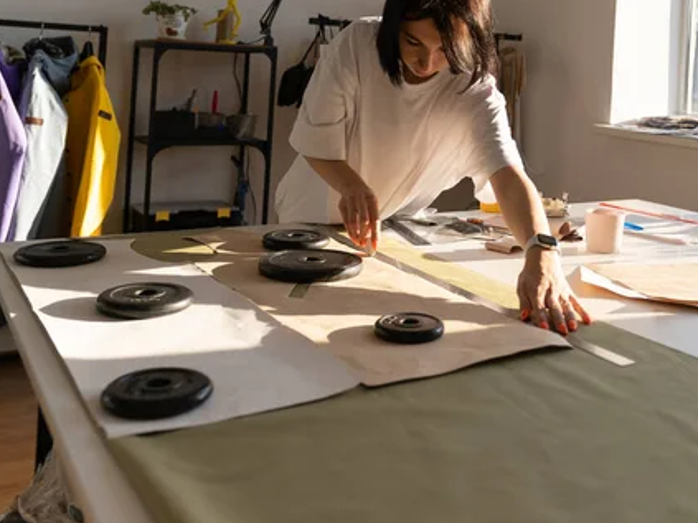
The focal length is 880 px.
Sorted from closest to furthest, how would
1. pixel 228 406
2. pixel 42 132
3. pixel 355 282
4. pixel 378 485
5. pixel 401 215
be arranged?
1. pixel 378 485
2. pixel 228 406
3. pixel 355 282
4. pixel 401 215
5. pixel 42 132

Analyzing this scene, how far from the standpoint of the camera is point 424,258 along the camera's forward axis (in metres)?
1.61

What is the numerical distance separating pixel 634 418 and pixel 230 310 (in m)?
0.57

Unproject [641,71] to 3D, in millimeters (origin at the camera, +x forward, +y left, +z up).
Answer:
(3478, -1172, 762)

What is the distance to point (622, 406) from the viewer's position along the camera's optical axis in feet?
3.01

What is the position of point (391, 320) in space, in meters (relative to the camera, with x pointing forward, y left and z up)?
(1.12, -0.06, -0.08)

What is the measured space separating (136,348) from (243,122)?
7.45 ft

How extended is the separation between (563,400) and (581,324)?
0.31m

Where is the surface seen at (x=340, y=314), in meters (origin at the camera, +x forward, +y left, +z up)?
(1.21, 0.01, -0.07)

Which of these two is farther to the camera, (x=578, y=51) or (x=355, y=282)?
(x=578, y=51)

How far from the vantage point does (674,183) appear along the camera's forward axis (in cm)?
319

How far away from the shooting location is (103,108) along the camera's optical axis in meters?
2.99

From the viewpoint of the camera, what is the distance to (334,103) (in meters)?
1.81

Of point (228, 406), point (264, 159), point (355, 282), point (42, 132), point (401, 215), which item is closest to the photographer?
point (228, 406)

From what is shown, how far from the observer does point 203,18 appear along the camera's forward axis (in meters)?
3.39

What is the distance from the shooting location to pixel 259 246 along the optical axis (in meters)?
1.62

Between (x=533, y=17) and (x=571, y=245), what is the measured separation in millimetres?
2281

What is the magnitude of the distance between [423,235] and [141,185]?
1.88 m

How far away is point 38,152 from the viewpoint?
113 inches

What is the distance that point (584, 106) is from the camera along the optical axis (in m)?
3.55

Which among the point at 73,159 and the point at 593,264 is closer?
the point at 593,264

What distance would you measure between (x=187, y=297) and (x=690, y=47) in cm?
296

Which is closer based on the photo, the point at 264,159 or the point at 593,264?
the point at 593,264
